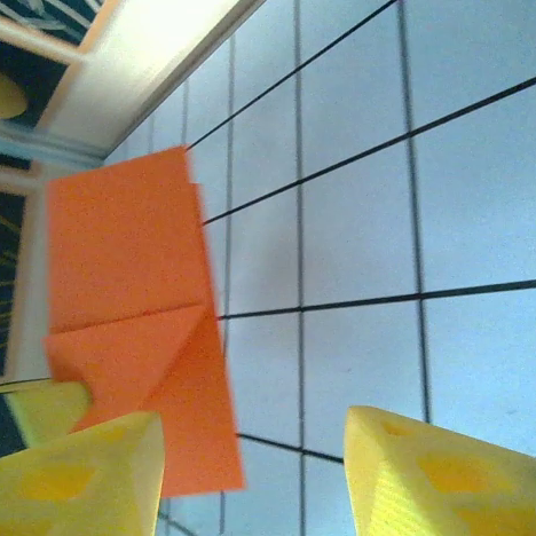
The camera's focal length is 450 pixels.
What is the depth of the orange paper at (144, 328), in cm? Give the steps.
True size ≈ 9.5 cm
Edge pixels: (46, 344), (214, 317)
Size in pixels = √((214 − 46)² + (344 − 317)²) = 170 px
Depth = focal length × true size / size in pixels = 450 × 9.5 / 170 = 25.1 cm
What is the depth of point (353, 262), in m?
0.302
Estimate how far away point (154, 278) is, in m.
0.253
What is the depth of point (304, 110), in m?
0.363
